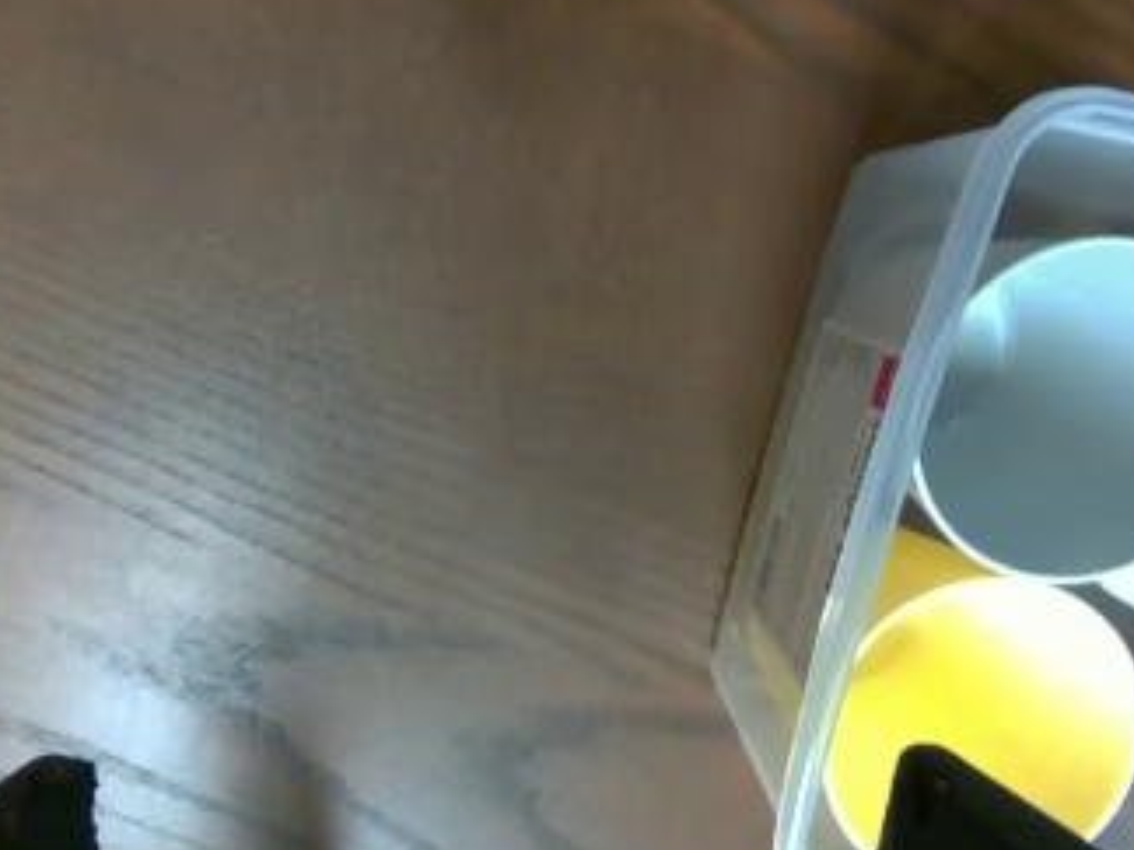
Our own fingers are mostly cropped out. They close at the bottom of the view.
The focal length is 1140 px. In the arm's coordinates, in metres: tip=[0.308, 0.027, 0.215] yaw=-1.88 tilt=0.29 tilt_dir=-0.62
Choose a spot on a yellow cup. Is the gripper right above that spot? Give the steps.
Yellow cup: pixel (999, 680)
Where the gripper would land: (393, 381)
Error right in the picture ~ 0.148 m
Error up in the picture ~ -0.067 m
Picture right, in the arm's axes = (cos(yaw), sin(yaw)) = (cos(-1.88), sin(-1.88)) = (-0.304, -0.953)
Picture up, in the arm's axes = (-sin(yaw), cos(yaw)) = (0.953, -0.304)
Move = error right * picture right + error up * picture up = 0.148 * (-0.304, -0.953) + (-0.067) * (0.953, -0.304) = (-0.109, -0.121) m
New position = tip + move = (0.308, 0.027) + (-0.109, -0.121) = (0.199, -0.094) m
Length of the move = sqrt((-0.109)**2 + (-0.121)**2) = 0.163 m
Lined up (within 0.02 m)? 0.163 >= 0.02, so no
